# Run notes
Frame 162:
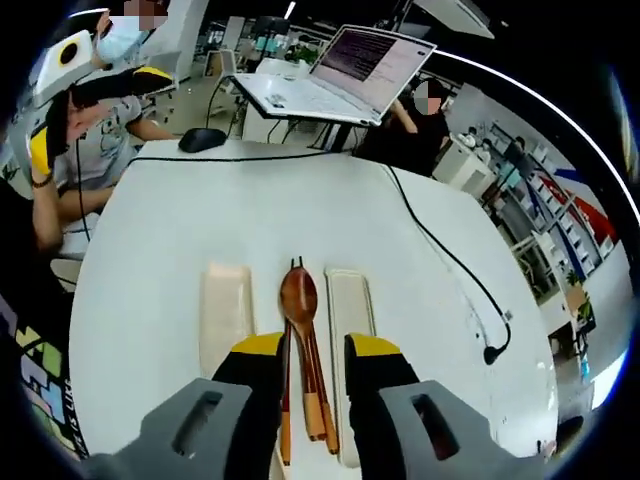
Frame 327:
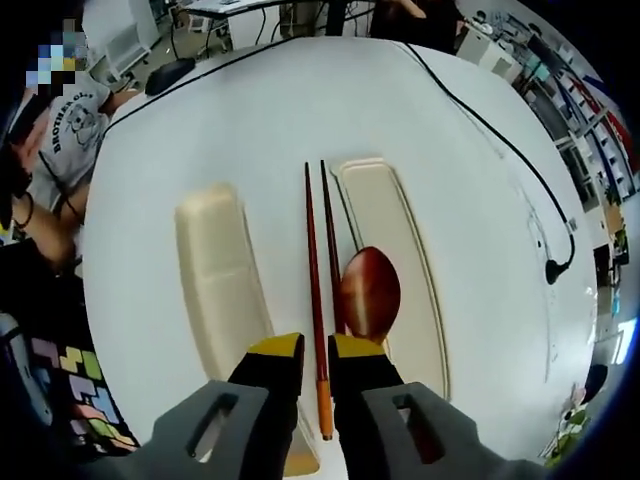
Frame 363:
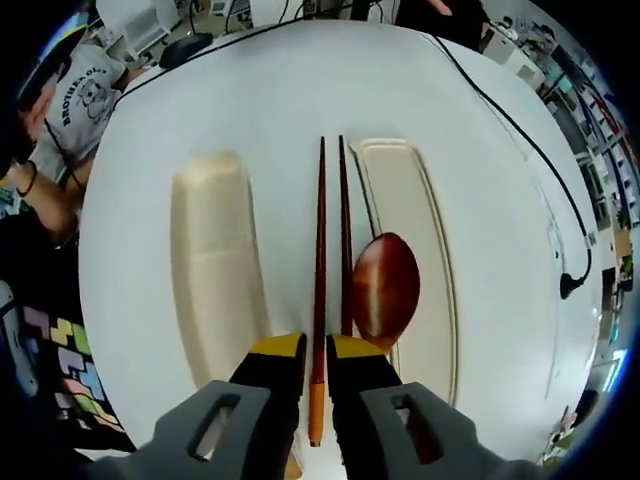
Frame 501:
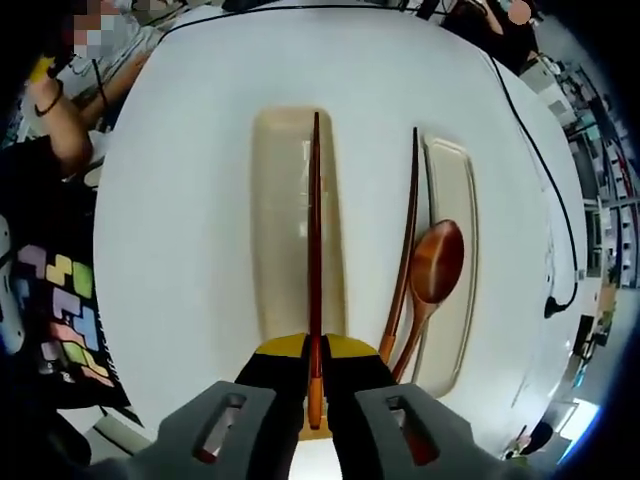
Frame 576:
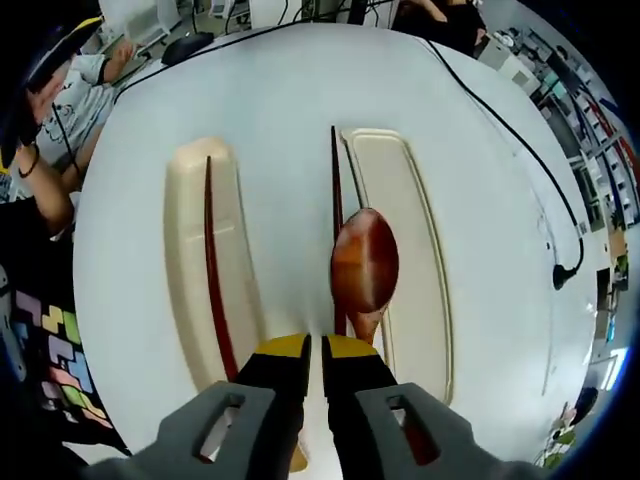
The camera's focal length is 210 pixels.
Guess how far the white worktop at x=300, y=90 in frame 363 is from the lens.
0.163 metres.
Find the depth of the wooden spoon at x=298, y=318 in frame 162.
0.195 metres.
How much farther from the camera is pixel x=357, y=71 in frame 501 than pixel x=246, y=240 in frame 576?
0.022 metres.
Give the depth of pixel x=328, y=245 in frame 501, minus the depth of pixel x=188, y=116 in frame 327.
-0.049 metres.
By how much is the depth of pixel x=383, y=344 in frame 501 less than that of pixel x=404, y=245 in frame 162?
0.207 metres.
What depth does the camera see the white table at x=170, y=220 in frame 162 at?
0.226 metres.
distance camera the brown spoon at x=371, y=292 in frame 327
0.126 metres.
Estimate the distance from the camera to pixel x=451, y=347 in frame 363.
0.118 metres.
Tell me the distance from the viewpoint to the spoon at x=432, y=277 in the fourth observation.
0.125 metres.
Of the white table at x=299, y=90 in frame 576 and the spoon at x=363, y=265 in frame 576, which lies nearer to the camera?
The spoon.
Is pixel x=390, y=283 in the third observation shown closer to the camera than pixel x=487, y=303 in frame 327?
Yes.
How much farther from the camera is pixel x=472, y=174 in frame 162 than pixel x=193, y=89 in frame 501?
2.301 metres.
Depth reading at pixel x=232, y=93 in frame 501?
0.140 metres.
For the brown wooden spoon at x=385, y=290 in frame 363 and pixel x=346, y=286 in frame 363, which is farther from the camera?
Pixel x=346, y=286 in frame 363.
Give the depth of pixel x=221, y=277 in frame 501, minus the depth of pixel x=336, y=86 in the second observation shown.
-0.078 metres.
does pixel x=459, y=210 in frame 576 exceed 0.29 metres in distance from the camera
No.
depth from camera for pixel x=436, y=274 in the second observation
0.152 metres.
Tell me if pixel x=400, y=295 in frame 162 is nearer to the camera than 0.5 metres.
Yes.
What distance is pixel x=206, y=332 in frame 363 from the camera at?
0.117 metres.
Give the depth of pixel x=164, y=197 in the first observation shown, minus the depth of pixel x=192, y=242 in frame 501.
0.114 metres.
